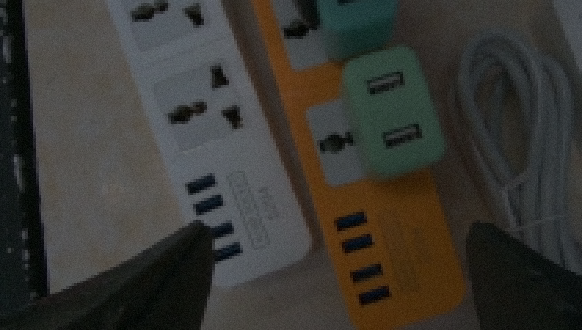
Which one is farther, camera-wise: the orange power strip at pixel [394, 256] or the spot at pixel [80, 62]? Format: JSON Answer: {"estimate": "spot at pixel [80, 62]"}
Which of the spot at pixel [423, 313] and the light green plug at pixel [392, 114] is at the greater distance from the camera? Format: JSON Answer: {"estimate": "spot at pixel [423, 313]"}
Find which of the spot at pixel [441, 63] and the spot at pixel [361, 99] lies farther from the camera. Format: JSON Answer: {"estimate": "spot at pixel [441, 63]"}
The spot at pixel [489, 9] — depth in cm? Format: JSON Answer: {"estimate_cm": 25.8}
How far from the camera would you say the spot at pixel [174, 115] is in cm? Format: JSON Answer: {"estimate_cm": 24.2}
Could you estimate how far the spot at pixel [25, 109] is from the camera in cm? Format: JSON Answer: {"estimate_cm": 28.3}
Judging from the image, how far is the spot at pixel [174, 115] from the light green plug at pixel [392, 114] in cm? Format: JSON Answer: {"estimate_cm": 11.2}
